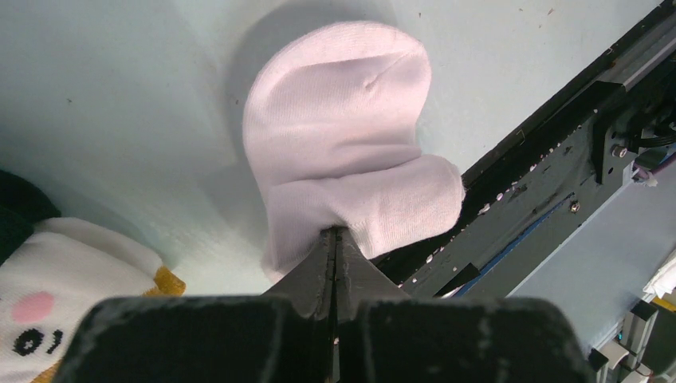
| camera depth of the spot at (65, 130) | 108 mm |
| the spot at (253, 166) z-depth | 137 mm |
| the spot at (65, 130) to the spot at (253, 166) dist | 61 mm |
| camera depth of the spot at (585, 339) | 529 mm |
